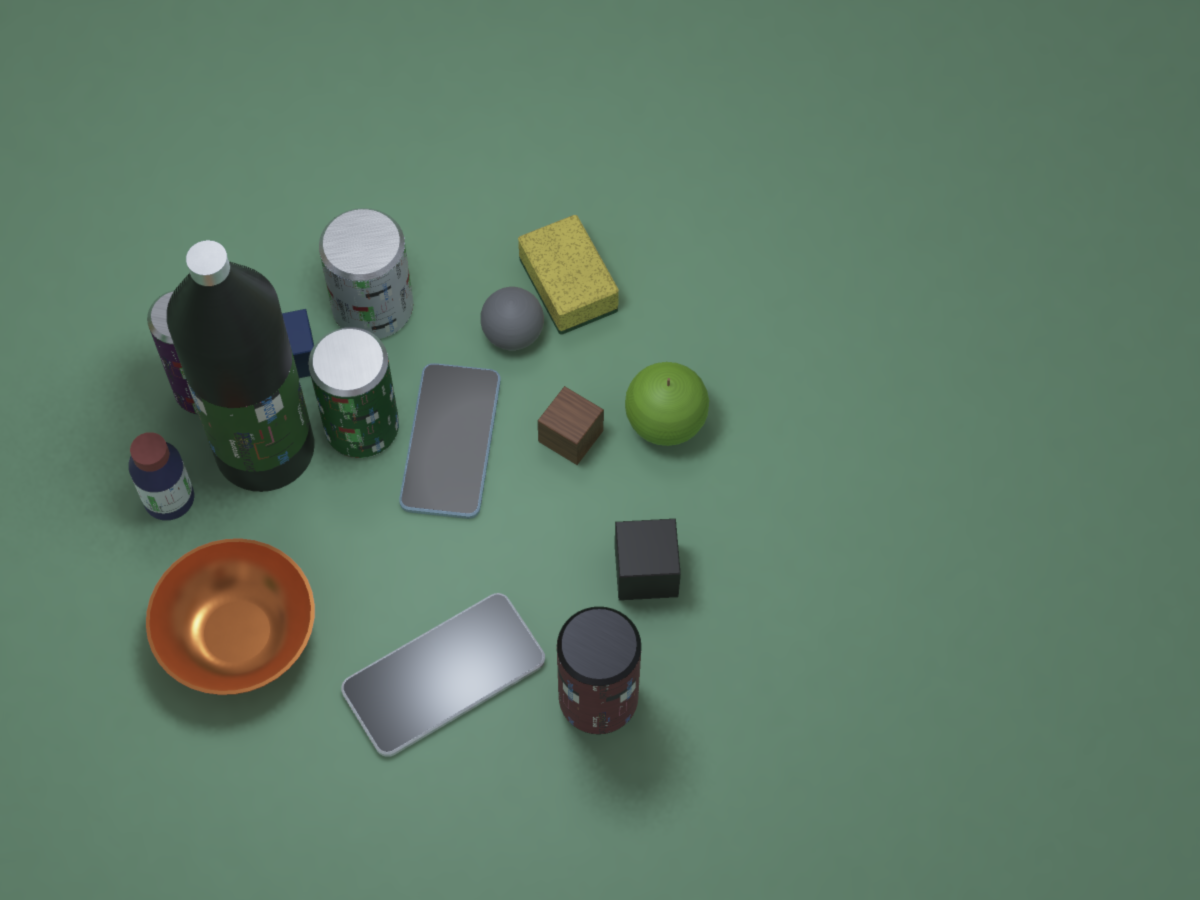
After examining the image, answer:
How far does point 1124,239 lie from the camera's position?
76.01 inches

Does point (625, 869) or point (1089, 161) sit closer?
point (625, 869)

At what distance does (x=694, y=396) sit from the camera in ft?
5.855

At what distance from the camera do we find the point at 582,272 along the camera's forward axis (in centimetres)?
186.7

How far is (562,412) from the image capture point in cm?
179.9

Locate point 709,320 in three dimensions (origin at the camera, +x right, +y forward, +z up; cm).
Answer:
(9.9, 188.9, 11.7)

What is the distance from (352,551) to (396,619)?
2.93 inches

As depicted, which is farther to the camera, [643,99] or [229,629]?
[643,99]

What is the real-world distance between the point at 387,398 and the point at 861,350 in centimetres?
43.3

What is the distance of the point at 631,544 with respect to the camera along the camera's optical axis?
173.2 cm

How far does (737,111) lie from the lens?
1.994 metres

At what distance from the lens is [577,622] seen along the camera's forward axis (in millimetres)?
1624

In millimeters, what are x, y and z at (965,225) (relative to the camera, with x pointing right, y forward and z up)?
(340, 1937, 209)

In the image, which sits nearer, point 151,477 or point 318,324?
point 151,477

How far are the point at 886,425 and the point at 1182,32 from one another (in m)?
0.537

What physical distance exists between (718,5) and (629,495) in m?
0.542

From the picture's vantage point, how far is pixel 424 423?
1.831m
